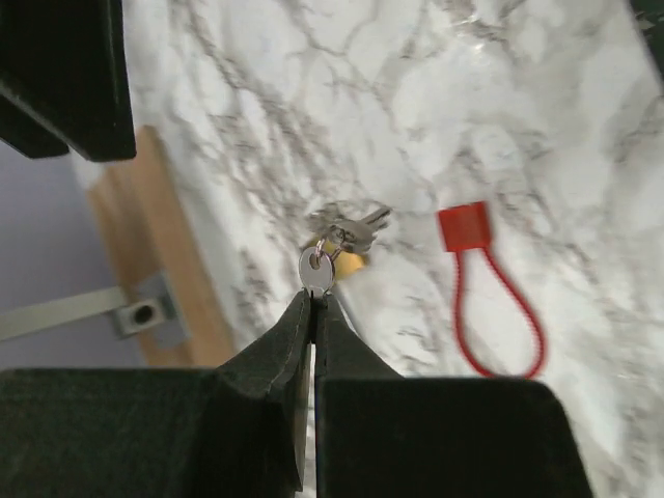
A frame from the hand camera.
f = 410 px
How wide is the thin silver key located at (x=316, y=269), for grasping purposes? 1.2 cm
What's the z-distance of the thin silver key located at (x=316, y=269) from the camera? 12.8 cm
